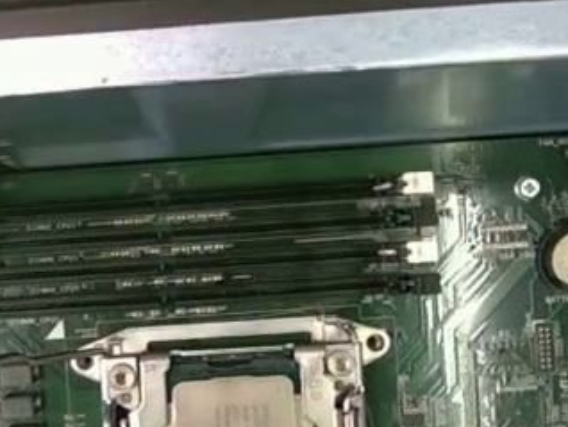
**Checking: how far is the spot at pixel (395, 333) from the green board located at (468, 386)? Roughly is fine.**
29mm

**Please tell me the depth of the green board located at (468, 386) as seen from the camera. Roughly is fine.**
237mm

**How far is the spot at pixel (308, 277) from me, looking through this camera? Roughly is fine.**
230mm

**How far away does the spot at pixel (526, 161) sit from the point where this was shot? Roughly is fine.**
242mm

